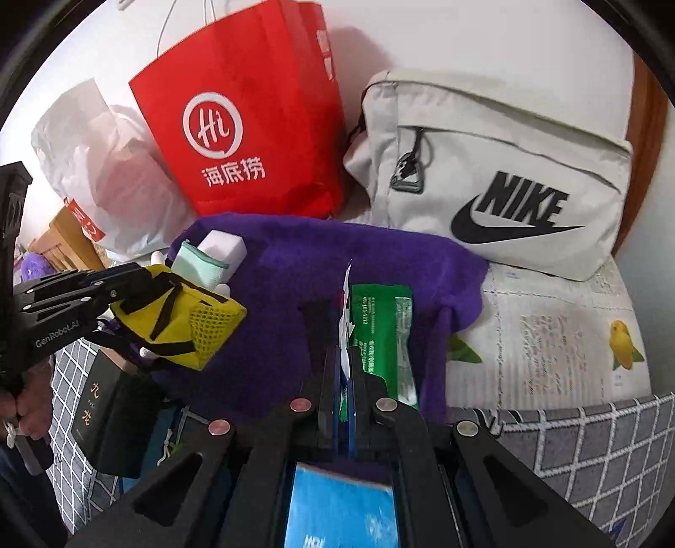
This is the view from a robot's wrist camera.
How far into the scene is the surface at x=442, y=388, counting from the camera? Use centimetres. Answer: about 15.3 cm
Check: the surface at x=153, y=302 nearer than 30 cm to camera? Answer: yes
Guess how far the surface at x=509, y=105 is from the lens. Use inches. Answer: about 6.0 in
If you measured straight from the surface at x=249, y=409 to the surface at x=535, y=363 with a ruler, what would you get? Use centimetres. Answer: about 25.0 cm
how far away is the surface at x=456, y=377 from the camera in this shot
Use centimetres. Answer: about 18.6 cm
